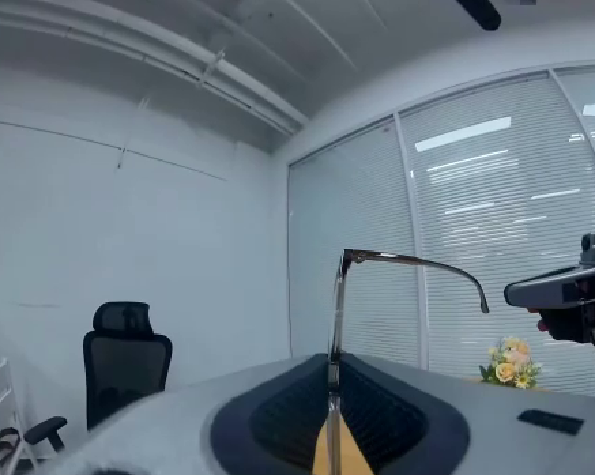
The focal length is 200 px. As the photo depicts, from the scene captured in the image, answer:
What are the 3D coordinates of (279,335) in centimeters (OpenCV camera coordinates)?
(-17.8, 87.9, 174.2)

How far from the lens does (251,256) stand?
1.868m

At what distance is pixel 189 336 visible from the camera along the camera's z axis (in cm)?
136.6

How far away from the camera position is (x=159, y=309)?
1.278m

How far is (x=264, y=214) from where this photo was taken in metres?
2.075

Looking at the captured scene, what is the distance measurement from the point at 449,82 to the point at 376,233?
1225mm

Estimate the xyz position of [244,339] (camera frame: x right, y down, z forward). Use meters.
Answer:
(-0.476, 0.865, 1.643)

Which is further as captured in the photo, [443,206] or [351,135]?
[351,135]

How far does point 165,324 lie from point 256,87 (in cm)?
191.6

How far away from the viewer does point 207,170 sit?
1740 mm

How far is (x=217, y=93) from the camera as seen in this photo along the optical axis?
151.7 centimetres

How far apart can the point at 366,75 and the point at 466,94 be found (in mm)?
930

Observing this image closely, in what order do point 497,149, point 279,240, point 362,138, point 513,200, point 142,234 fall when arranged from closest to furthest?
point 513,200
point 497,149
point 142,234
point 362,138
point 279,240

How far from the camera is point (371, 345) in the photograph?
3.795ft

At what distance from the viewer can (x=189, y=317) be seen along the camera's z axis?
1.404 meters

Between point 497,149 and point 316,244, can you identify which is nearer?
point 497,149

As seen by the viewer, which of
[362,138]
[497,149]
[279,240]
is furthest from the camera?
[279,240]

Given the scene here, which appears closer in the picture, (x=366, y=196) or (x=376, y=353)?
(x=376, y=353)

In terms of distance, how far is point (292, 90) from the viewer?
228.9 centimetres

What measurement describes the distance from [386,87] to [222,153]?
5.031 ft

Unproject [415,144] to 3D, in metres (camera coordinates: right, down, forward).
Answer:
(0.753, -0.628, 1.157)

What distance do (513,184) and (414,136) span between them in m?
0.692

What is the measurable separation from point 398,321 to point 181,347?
1.500 meters
